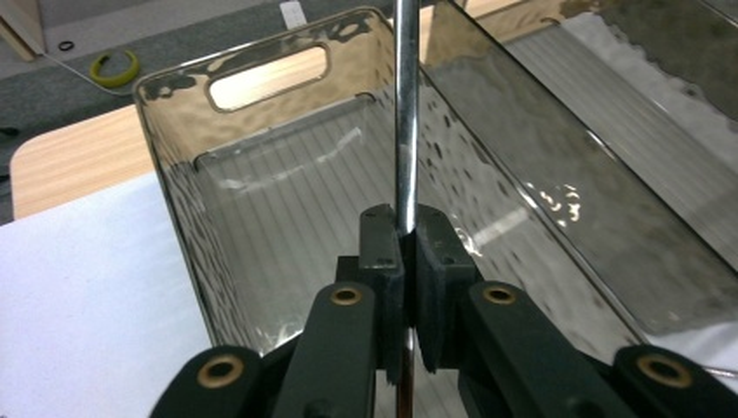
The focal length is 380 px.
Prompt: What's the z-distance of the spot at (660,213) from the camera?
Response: Around 18.0 centimeters

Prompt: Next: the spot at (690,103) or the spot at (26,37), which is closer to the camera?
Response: The spot at (690,103)

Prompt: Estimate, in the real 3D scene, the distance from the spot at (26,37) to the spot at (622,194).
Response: Around 176.9 centimeters

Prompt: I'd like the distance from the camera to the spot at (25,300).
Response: Around 22.6 centimeters

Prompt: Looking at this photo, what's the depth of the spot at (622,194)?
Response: Around 19.5 centimeters

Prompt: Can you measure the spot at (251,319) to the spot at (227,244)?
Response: Around 5.2 centimeters

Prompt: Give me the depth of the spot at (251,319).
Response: Around 22.2 centimeters

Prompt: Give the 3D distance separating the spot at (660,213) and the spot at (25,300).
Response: Around 35.5 centimeters

